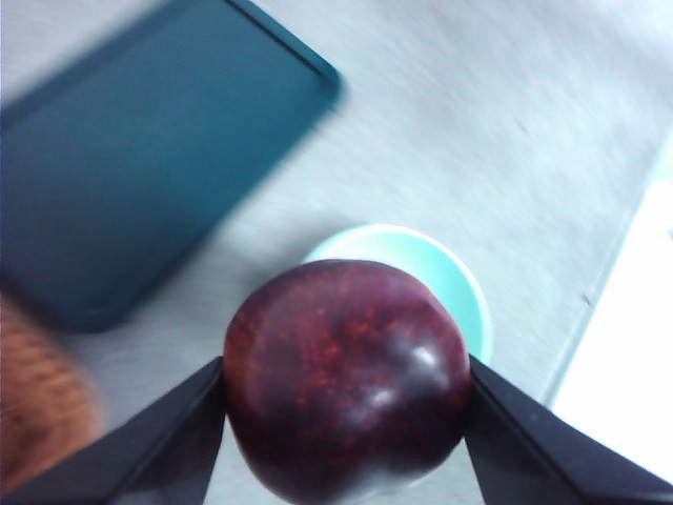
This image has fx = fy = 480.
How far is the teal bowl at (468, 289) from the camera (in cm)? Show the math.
True span ≈ 10.6 cm
Edges: (337, 234), (489, 317)
Apparent span = √((489 − 337)² + (317 − 234)²) = 173 px
Depth = focal length × true span / apparent span = 480 × 10.6 / 173 = 29.4 cm
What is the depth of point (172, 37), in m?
0.366
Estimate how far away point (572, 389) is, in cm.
35.0
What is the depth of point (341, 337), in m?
0.101
